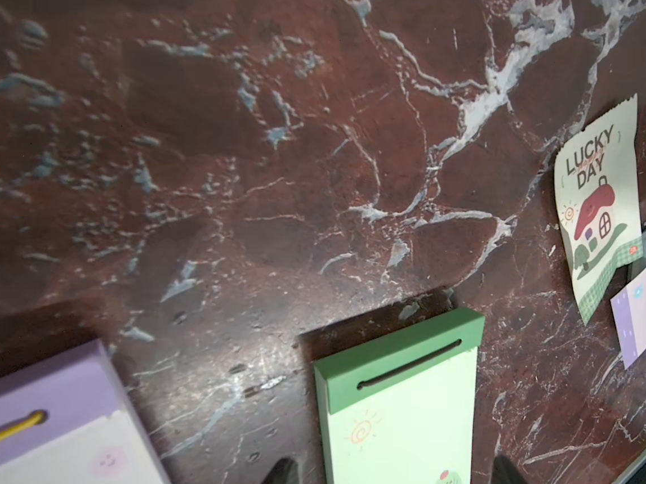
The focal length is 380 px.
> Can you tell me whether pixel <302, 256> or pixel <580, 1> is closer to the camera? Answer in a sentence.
It looks like pixel <302, 256> is nearer.
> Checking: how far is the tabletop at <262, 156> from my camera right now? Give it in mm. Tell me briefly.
About 147 millimetres.
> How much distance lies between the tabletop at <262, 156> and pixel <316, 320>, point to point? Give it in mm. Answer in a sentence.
It comes to 70 millimetres.
